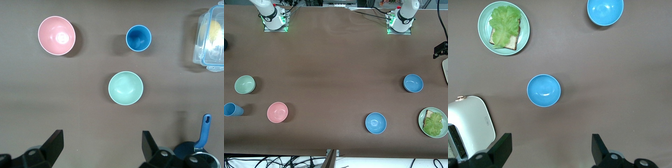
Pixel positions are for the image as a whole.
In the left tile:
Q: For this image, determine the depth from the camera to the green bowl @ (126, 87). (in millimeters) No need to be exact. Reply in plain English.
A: The z-distance from the camera to the green bowl @ (126, 87) is 574 millimeters.
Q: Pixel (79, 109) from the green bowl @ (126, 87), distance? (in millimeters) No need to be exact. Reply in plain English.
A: distance from pixel (79, 109) to the green bowl @ (126, 87) is roughly 227 millimeters
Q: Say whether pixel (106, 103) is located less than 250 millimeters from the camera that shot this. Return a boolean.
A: false
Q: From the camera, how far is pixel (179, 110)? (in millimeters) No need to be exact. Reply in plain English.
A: Looking through the camera, pixel (179, 110) is about 600 millimeters away.
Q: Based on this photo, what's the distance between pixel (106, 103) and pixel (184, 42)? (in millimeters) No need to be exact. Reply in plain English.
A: As the crow flies, pixel (106, 103) to pixel (184, 42) is 408 millimeters.
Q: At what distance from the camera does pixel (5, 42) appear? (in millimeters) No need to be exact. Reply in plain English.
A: From where the picture was taken, pixel (5, 42) is about 540 millimeters away.
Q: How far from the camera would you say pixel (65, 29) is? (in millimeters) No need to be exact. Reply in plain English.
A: Along the camera's viewing axis, pixel (65, 29) is 513 millimeters out.
